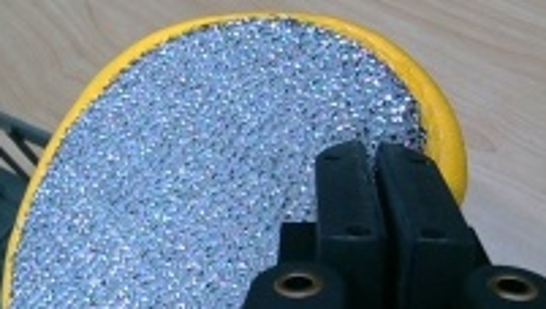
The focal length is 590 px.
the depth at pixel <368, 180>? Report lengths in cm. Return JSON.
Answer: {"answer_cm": 9.4}
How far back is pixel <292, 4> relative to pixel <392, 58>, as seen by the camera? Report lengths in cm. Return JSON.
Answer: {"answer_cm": 24.5}
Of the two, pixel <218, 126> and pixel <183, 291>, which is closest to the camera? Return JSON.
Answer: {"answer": "pixel <183, 291>"}
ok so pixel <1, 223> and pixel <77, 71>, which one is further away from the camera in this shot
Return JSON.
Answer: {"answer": "pixel <77, 71>"}
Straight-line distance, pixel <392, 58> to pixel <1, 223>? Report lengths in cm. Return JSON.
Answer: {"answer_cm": 20.5}
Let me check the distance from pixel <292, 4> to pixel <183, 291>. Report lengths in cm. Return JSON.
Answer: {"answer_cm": 28.0}
